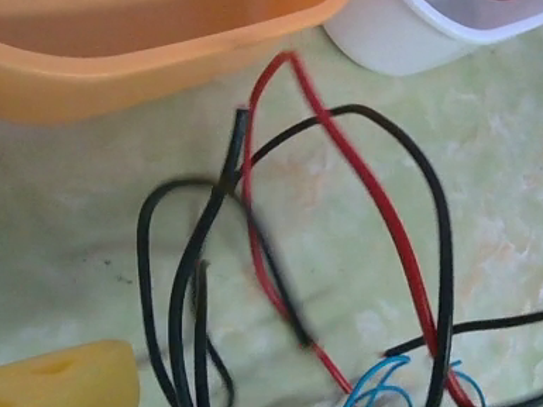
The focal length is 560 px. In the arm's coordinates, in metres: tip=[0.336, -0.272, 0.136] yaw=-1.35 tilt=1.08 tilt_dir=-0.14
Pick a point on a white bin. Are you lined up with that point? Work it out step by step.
White bin: pixel (432, 37)
Where the gripper would land if it went straight down: (159, 380)
Error right in the picture ≈ 0.081 m
Error up in the picture ≈ 0.143 m
Picture right, in the arm's axes = (cos(yaw), sin(yaw)) = (cos(-1.35), sin(-1.35)) = (0.219, -0.976)
Picture up, in the arm's axes = (-sin(yaw), cos(yaw)) = (0.976, 0.219)
Move = error right × picture right + error up × picture up = 0.081 × (0.219, -0.976) + 0.143 × (0.976, 0.219) = (0.157, -0.048) m
Goal = tip + move = (0.336, -0.272) + (0.157, -0.048) = (0.493, -0.320) m
Distance to move = √(0.157² + (-0.048)²) = 0.164 m
Lined up (within 0.02 m)? 0.164 ≥ 0.02, so no
